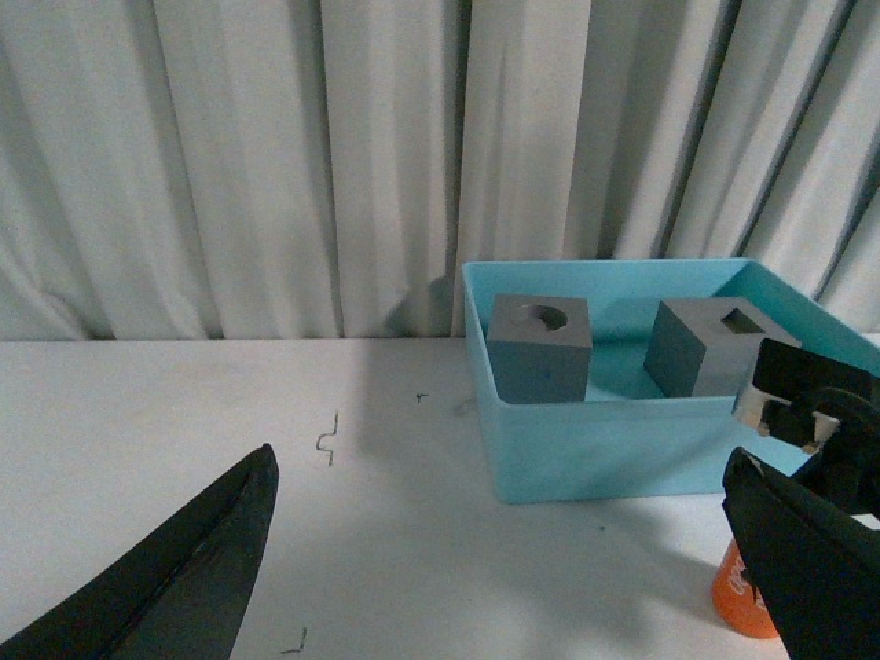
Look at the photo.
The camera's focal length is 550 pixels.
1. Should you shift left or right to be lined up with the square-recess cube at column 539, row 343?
right
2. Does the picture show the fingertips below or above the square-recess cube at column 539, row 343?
below
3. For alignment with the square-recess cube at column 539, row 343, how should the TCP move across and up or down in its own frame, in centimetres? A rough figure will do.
right: 8, down: 16
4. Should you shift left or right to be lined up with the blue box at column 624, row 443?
right
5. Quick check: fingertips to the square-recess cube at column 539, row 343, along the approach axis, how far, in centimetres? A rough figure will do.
32
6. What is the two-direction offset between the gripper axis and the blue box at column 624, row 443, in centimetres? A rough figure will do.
right: 12, down: 19
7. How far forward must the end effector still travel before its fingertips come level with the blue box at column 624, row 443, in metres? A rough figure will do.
0.22
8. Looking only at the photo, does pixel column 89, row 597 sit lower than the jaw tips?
yes
